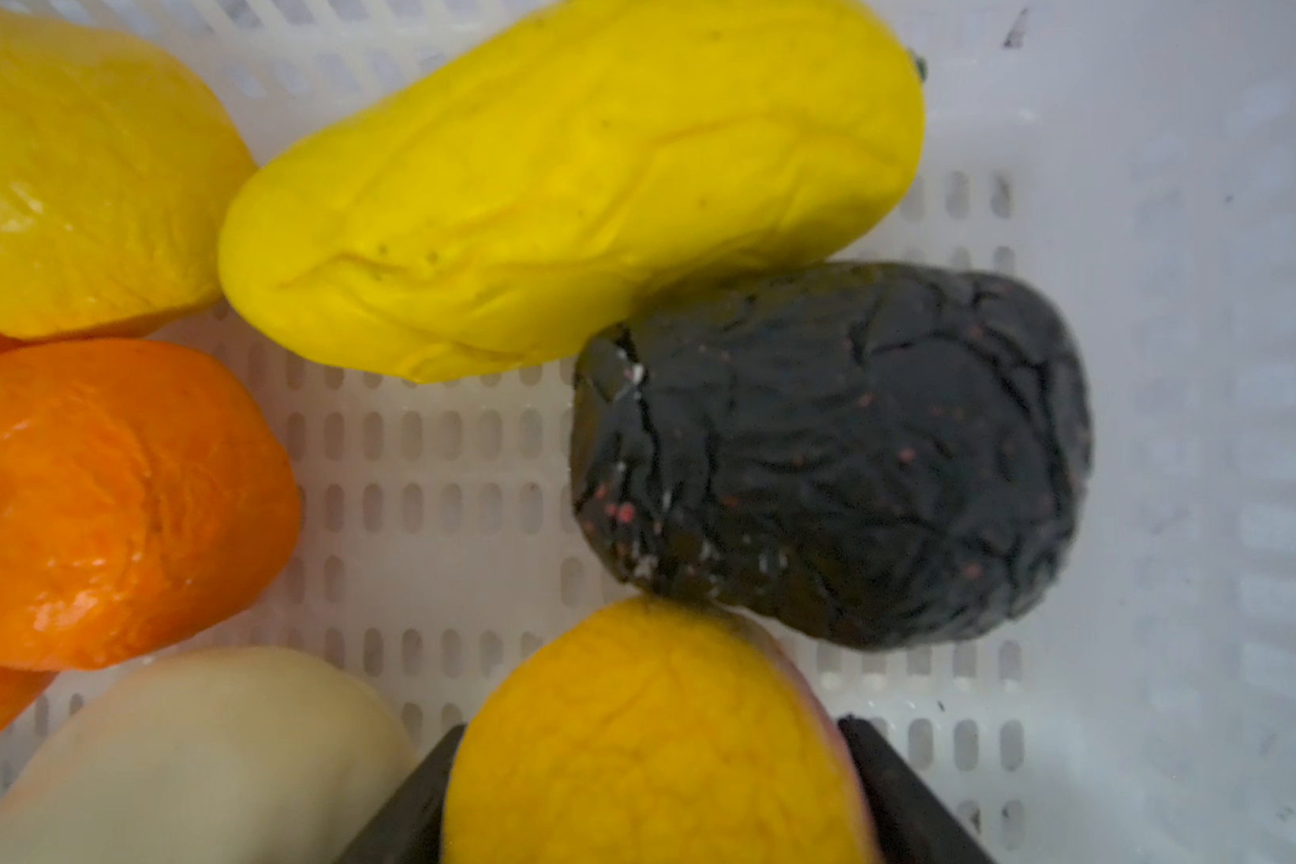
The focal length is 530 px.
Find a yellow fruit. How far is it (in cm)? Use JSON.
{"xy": [666, 136], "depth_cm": 7.3}
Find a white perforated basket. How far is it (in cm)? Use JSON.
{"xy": [1171, 741], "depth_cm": 9.8}
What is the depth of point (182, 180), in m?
0.091
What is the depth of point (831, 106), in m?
0.076
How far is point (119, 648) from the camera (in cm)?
9.5
